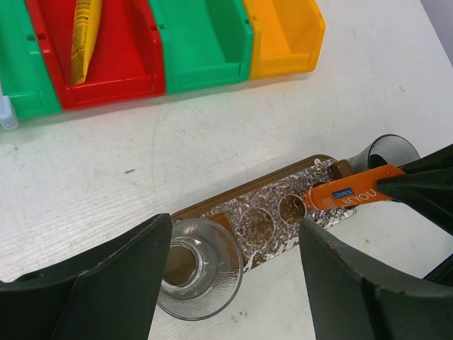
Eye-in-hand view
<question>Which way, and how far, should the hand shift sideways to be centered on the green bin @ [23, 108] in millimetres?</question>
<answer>233 left</answer>
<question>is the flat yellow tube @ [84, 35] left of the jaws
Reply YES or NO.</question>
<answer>YES</answer>
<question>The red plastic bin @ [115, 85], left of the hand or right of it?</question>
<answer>left</answer>
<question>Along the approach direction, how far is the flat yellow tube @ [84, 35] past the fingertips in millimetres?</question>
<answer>277</answer>
